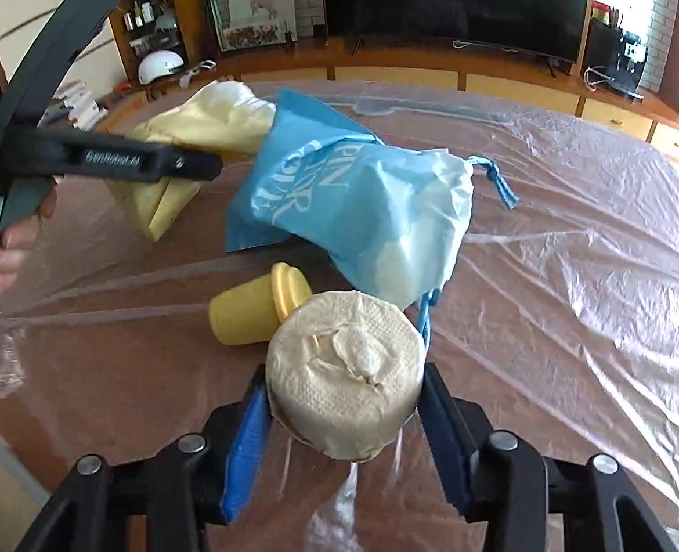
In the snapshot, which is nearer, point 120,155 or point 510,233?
point 120,155

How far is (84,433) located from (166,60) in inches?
78.33

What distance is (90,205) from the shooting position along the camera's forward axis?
0.898 feet

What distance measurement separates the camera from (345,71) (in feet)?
4.446

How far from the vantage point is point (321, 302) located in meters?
0.124

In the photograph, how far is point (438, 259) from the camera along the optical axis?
6.17 inches

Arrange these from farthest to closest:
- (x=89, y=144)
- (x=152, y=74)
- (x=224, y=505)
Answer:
(x=152, y=74)
(x=89, y=144)
(x=224, y=505)

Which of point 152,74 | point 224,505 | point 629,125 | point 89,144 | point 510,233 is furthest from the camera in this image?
point 152,74

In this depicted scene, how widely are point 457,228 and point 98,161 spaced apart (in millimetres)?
179

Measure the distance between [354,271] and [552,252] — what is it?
0.126 meters

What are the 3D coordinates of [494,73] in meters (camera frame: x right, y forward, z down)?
(0.638, 1.219, -0.854)

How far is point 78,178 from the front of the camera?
31.6cm

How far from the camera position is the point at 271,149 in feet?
0.554

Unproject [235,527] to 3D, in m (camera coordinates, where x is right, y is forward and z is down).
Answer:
(-0.042, 0.113, 0.100)

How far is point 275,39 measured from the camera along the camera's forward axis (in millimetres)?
1496

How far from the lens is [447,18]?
1.250 meters

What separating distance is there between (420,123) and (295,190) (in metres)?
0.196

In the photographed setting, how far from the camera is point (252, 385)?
10.5 centimetres

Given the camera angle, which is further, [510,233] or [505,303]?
[510,233]

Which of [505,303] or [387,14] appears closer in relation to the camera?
[505,303]

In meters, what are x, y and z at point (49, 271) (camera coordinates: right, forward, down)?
(-0.236, 0.221, -0.006)

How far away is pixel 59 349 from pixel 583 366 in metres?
0.300

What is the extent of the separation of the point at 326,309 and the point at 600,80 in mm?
1866
